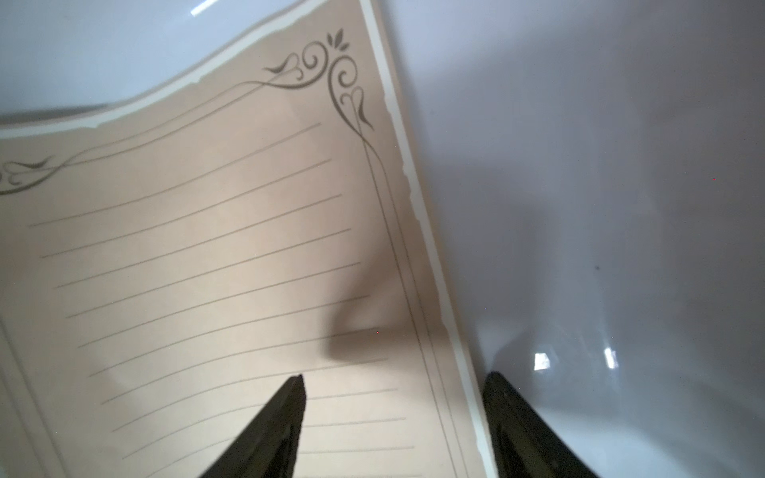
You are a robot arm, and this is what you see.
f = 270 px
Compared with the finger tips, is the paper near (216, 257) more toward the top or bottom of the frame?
Top

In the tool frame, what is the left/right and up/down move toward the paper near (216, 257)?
Left 71 mm and up 31 mm

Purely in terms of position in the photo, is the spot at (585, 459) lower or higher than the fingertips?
Lower

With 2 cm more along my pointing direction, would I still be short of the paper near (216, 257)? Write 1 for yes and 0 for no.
1

